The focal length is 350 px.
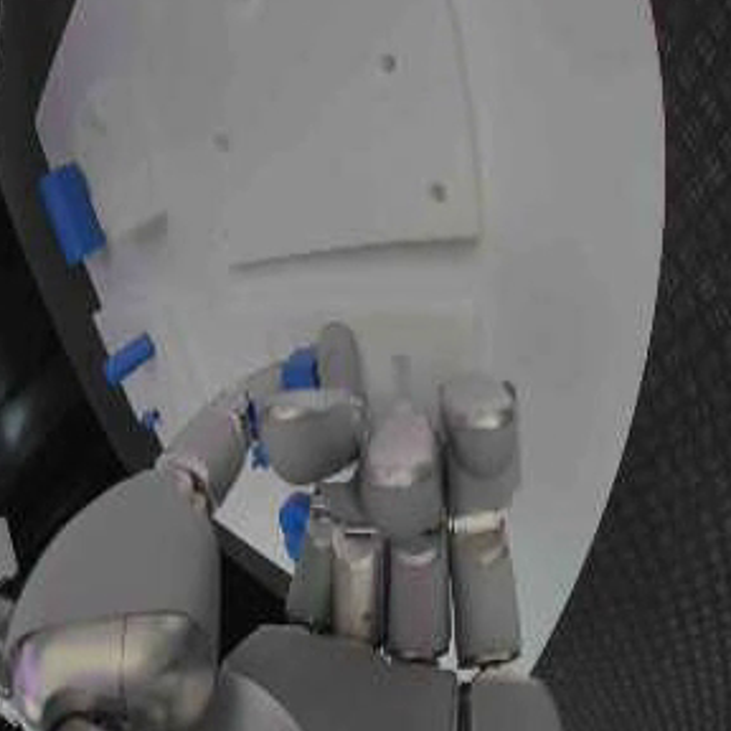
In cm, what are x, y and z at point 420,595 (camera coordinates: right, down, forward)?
(1.6, 4.7, 8.4)

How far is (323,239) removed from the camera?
11.7cm

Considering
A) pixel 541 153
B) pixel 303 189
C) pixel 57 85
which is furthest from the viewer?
pixel 57 85

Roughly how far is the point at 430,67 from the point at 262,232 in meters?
0.08

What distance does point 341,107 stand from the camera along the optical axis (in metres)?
0.10

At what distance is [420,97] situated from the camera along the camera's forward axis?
8.5 centimetres

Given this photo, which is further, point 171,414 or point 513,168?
point 171,414

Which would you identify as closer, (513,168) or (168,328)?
(513,168)

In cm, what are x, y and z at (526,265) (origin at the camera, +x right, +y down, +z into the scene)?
(4.7, -2.4, 9.7)

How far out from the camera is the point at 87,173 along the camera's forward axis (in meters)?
0.18

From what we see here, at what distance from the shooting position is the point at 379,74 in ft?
0.28

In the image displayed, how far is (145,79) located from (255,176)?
0.288 ft

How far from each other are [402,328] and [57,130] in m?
0.30

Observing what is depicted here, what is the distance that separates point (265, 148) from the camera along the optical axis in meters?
0.11

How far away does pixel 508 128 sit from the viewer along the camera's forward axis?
85 millimetres

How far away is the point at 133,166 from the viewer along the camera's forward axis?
0.491 feet

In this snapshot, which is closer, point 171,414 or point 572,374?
point 572,374

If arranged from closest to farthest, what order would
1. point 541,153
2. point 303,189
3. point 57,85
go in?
point 541,153
point 303,189
point 57,85

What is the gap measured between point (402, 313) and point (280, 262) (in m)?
0.06

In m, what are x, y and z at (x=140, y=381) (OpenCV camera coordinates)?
(-0.189, 0.007, 0.254)

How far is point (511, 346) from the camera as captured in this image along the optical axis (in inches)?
4.27

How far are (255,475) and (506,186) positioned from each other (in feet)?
0.70

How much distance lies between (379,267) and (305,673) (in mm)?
101
